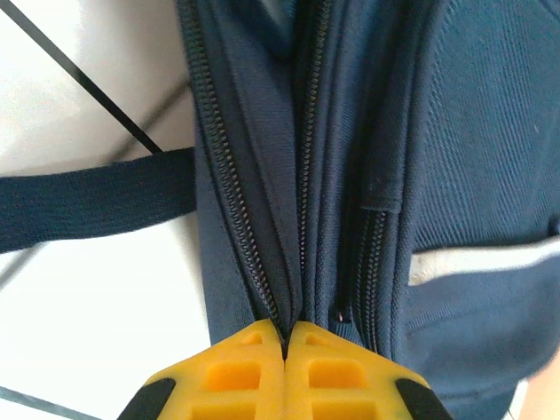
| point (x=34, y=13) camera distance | 112 millimetres. |
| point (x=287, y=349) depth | 75 millimetres. |
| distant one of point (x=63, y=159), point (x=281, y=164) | Point (x=63, y=159). |
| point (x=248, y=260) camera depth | 88 millimetres. |
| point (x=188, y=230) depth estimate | 158 millimetres. |
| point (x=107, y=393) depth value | 142 millimetres. |
